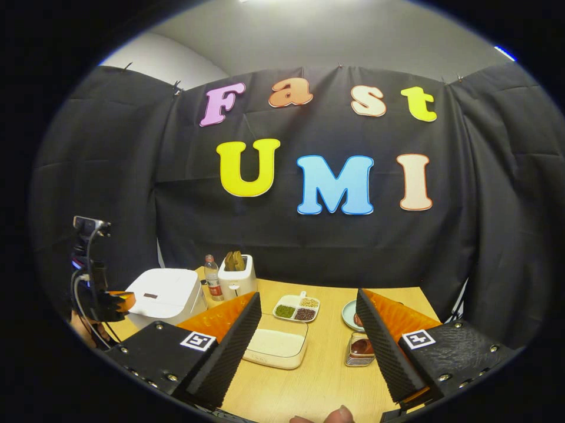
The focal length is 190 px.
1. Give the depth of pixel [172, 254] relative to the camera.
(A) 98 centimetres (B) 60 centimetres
A
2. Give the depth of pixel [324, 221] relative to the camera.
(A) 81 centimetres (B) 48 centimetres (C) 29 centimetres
A
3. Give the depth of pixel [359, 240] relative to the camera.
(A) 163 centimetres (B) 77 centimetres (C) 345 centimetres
B
